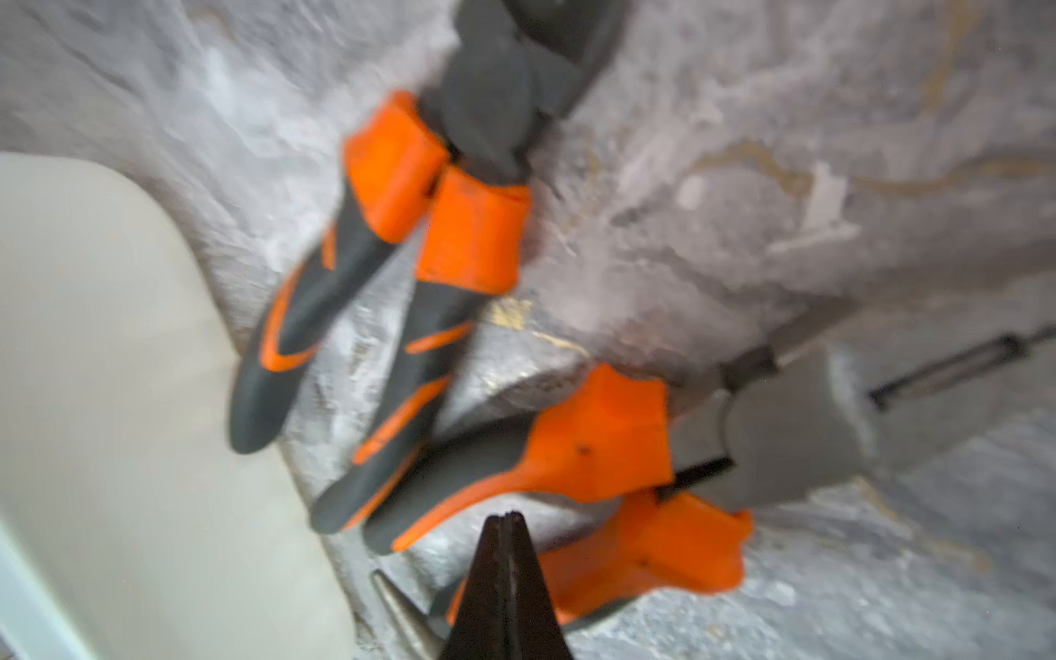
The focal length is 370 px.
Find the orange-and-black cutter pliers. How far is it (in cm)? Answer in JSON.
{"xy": [434, 159], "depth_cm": 6.6}
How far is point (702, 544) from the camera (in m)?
0.067
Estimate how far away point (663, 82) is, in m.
0.062
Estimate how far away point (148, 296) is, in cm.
10.9
